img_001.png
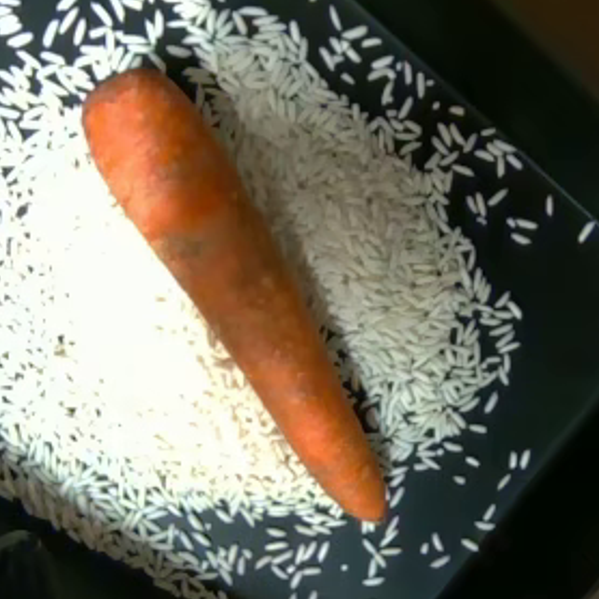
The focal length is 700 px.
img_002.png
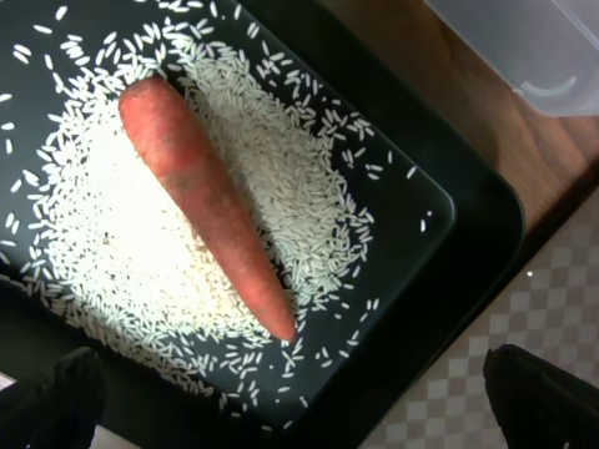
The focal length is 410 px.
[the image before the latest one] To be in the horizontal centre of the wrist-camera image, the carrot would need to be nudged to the right.
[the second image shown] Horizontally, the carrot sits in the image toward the left.
